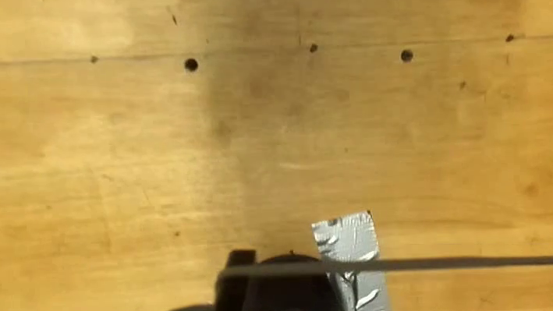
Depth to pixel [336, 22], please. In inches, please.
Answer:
16.3
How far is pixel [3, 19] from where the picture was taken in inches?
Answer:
16.2
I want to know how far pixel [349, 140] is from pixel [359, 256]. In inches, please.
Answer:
3.9
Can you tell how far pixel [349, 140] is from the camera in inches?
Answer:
17.2
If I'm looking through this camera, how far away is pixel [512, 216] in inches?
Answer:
18.0
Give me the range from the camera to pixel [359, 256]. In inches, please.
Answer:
18.3
